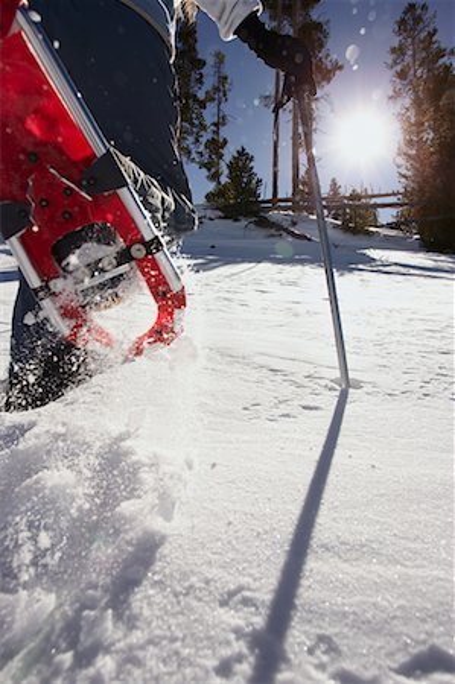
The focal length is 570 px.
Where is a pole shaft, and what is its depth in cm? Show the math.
Location: (321, 228)
Opposite edges: (300, 88), (346, 386)
Apparent size = √((346 - 300)² + (386 - 88)²) = 302 px
Physical size ≈ 88.0 cm
Distance from the camera = focal length × physical size / apparent size = 570 × 88.0 / 302 = 166.1 cm
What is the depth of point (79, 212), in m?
1.228
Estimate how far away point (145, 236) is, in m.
1.211
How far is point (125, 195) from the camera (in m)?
1.205
